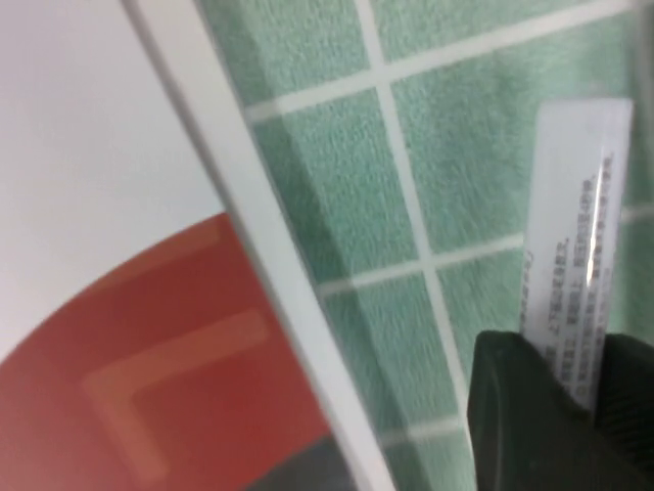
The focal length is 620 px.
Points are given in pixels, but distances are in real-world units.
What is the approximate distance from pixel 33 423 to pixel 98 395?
0.018 meters

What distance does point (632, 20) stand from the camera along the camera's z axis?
0.120 metres

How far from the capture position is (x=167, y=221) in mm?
131

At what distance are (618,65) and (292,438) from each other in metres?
0.104

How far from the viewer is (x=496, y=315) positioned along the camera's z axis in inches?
5.38

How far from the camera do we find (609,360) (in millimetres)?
107

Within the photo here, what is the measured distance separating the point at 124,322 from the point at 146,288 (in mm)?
10

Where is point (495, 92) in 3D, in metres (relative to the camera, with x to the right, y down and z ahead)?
(0.035, -0.032, 0.125)

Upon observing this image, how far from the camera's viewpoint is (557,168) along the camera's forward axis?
10.8 centimetres

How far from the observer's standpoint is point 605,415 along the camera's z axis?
0.108 meters

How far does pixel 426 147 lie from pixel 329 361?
0.050m

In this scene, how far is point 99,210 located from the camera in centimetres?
13.2

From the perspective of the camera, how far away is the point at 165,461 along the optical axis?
146mm

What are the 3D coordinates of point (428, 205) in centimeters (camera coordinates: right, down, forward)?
(2.3, -1.0, 13.1)

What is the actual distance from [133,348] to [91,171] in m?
0.040

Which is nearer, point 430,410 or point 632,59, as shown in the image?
point 632,59

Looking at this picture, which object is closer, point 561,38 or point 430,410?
point 561,38

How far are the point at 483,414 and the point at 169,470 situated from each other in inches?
3.01

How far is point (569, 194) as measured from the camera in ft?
0.354

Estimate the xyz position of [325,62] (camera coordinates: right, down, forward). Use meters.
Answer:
(0.001, -0.038, 0.125)
